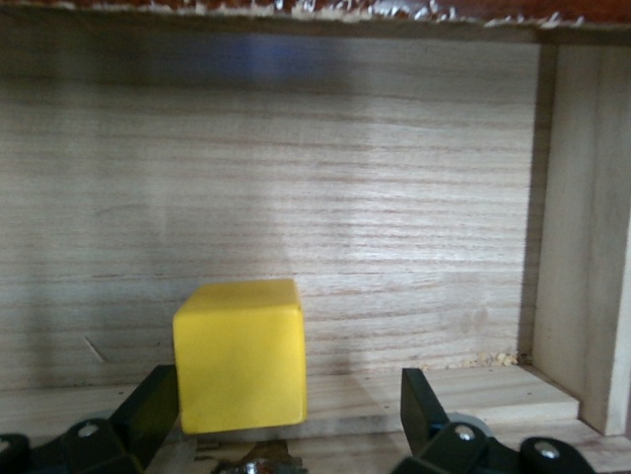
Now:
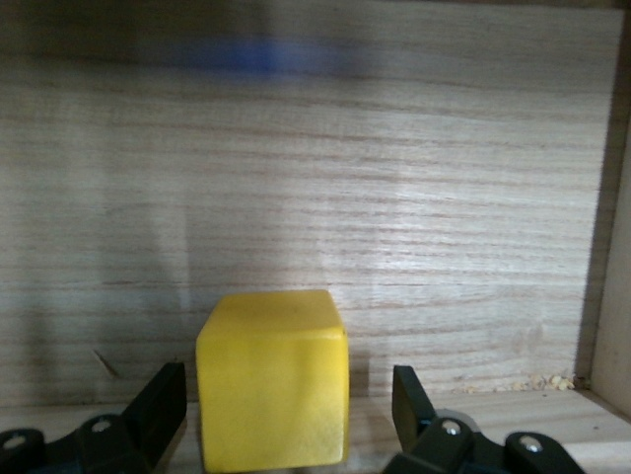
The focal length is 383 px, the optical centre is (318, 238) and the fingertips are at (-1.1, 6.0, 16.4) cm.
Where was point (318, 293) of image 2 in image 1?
[284, 281]
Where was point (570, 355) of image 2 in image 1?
[513, 334]
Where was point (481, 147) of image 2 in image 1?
[424, 151]
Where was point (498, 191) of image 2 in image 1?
[441, 189]
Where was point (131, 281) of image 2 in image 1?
[118, 274]
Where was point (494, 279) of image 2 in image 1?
[441, 267]
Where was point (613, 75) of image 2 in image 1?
[535, 88]
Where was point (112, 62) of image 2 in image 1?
[101, 83]
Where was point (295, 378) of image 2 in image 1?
[258, 349]
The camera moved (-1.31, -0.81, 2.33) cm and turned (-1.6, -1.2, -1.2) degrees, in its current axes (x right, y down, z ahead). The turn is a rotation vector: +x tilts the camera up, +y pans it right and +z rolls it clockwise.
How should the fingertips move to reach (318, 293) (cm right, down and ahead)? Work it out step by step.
Same point in image 1: (284, 281)
Lens distortion: small
With the camera's turn undone = (284, 281) rotated by (1.6, 1.2, 1.2) degrees = (291, 270)
Parallax in x = 291 − 318 = -27 px
Pixels from centre = 291 − 318 = -27 px
Depth = (focal length × move right − pixels from centre × move ahead) / parallax = (383 × (-1.31) − (-27) × 2.33) / (-27) = (-501.73 − (-62.91)) / (-27) = -438.82 / (-27) = 16.3 cm
Right of the camera = (x − centre x) × depth / focal length = (318 − 318) × 16.3 / 383 = 0.0 cm
Down from the camera = (y − centre y) × depth / focal length = (293 − 238) × 16.3 / 383 = 2.3 cm
Offset = (right, down, depth) − fingertips = (0.0, 2.3, 16.3) − (-1.1, 6.0, 16.4) = (1.1, -3.7, -0.1) cm
If I closed now, would that point be between the fingertips? no
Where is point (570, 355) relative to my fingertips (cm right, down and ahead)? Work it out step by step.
Same point in image 1: (513, 334)
Lens distortion: small
With the camera's turn undone = (513, 334) rotated by (1.6, 1.2, 1.2) degrees = (520, 328)
Parallax in x = 520 − 570 = -50 px
Pixels from centre = 520 − 318 = 202 px
Depth = (focal length × move right − pixels from centre × move ahead) / parallax = (383 × (-1.31) − 202 × 2.33) / (-50) = (-501.73 − 470.66) / (-50) = -972.39 / (-50) = 19.4 cm
Right of the camera ≈ 12.9 cm
Down from the camera ≈ 6.1 cm
Offset = (right, down, depth) − fingertips = (12.9, 6.1, 19.4) − (-1.1, 6.0, 16.4) = (14.0, 0.1, 3.0) cm
If I closed now, would that point be between the fingertips? no
